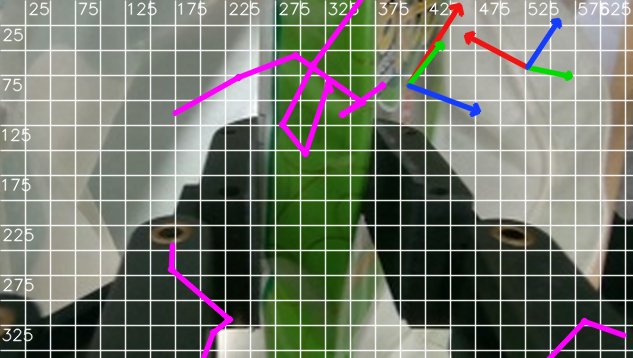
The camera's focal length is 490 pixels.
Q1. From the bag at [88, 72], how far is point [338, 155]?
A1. approximately 5.5 in

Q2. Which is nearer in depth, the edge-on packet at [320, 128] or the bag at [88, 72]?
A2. the edge-on packet

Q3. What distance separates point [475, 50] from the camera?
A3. approximately 8.9 in

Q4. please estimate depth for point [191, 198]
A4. approximately 3.4 in

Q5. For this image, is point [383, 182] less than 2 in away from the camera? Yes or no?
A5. no

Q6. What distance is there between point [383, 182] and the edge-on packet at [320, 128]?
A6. approximately 0.7 in

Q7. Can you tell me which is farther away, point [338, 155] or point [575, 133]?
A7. point [575, 133]

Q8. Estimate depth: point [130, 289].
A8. approximately 2.4 in

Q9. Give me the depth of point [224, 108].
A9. approximately 10.1 in

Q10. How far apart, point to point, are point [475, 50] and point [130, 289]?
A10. approximately 8.0 in

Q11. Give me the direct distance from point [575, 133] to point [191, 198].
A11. approximately 6.6 in

